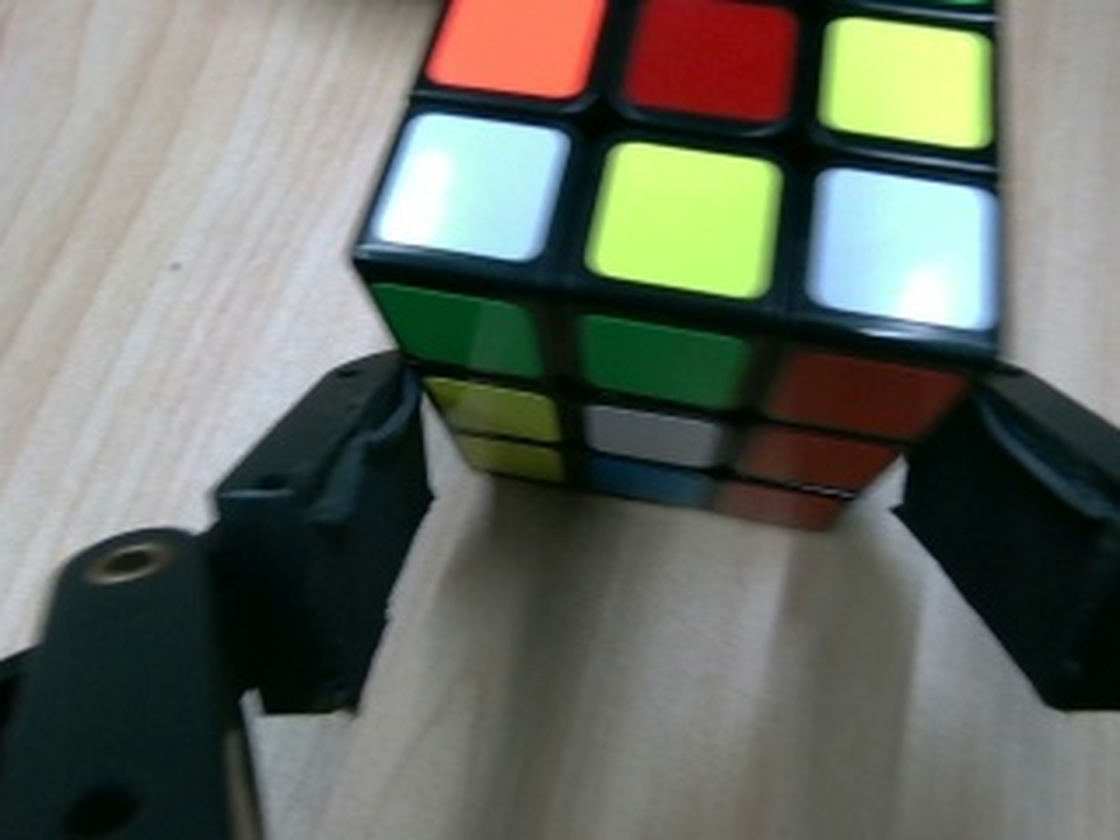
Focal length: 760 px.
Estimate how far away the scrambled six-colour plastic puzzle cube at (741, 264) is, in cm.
6.6
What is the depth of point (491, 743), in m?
0.10
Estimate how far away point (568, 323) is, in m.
0.07
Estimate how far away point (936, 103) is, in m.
0.07
